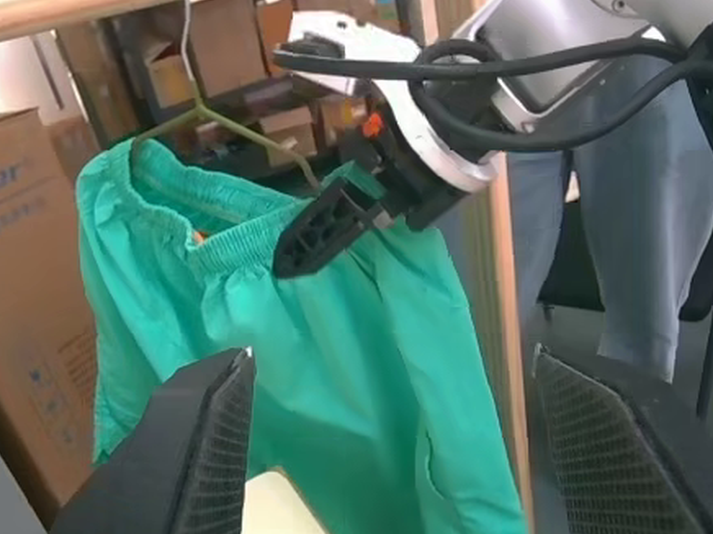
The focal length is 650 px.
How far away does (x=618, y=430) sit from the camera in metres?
0.077

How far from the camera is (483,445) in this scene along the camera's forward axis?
0.394 meters

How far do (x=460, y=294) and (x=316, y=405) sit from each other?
0.434ft

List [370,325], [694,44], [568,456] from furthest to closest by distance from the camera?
[370,325], [694,44], [568,456]

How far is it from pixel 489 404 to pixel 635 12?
228 mm

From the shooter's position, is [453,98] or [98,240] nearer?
[453,98]

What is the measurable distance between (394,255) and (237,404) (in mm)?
278

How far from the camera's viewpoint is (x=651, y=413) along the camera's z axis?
0.248 ft

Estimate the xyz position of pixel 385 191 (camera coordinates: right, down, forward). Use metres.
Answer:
(0.013, -0.036, 0.315)

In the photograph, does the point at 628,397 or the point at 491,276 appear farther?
the point at 491,276

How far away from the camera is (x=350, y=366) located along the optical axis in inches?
16.66

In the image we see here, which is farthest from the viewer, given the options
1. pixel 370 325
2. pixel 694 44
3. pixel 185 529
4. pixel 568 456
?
pixel 370 325

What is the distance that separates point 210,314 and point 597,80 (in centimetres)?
26.1

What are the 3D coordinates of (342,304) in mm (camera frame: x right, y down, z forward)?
(-9, 24, 409)

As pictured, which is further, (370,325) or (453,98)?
(370,325)

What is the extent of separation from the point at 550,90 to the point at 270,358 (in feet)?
0.783

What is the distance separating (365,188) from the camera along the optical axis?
315 mm

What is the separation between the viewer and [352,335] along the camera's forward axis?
0.418 m

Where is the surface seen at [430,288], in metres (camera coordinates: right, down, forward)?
(0.042, 0.013, 0.368)

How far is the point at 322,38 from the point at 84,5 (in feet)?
0.455

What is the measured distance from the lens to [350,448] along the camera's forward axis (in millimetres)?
448

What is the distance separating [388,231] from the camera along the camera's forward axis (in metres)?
0.356

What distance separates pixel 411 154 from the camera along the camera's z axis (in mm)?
296
